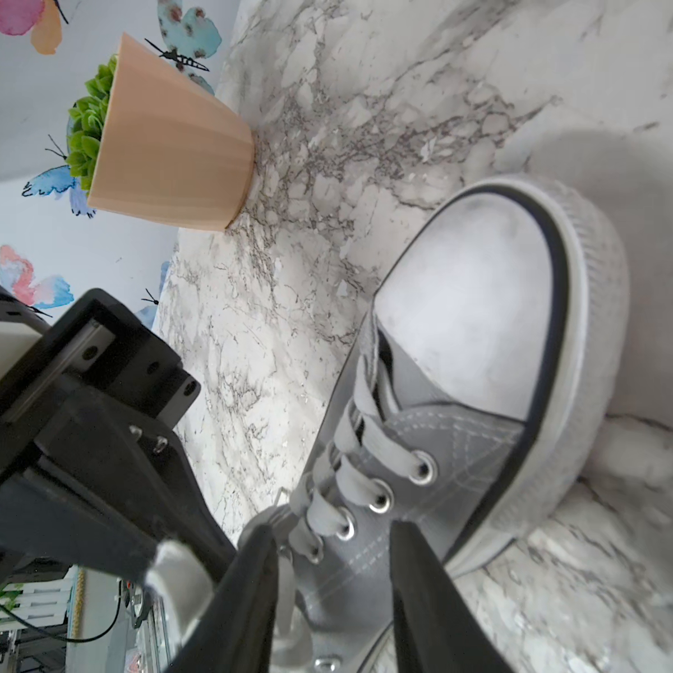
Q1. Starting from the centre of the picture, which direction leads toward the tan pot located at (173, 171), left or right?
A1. left

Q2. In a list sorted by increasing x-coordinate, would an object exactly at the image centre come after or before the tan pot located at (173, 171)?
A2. after

